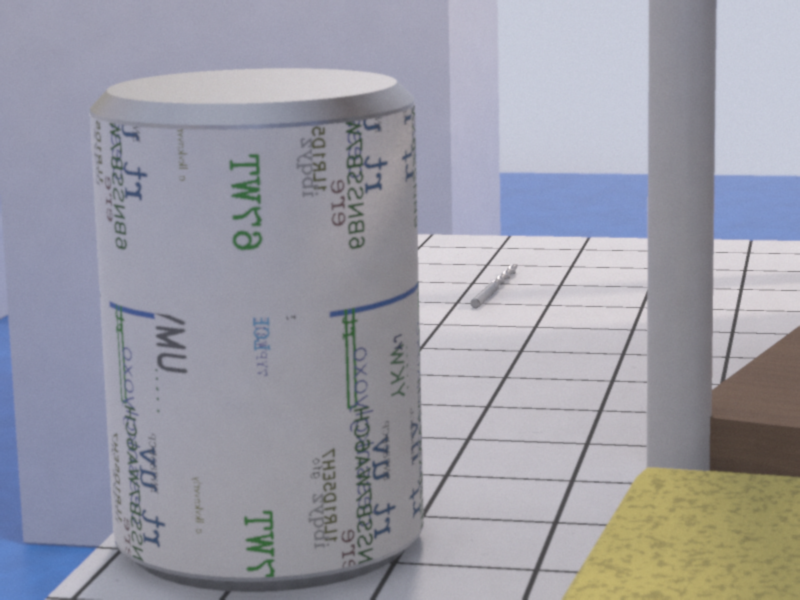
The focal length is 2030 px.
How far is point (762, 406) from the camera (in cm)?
53.7
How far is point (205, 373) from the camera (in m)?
0.442
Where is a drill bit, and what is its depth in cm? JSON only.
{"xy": [492, 287], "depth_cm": 74.2}
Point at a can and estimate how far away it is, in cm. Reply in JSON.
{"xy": [260, 324], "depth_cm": 43.8}
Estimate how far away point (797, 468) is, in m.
0.520
